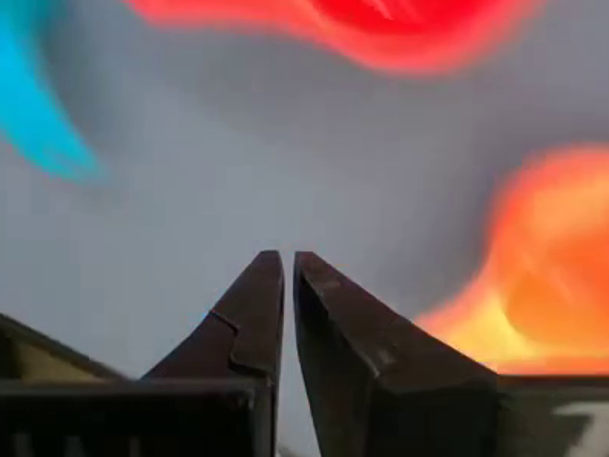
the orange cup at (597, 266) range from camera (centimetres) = 19.9
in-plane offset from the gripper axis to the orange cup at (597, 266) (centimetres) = right 13.2, down 3.9
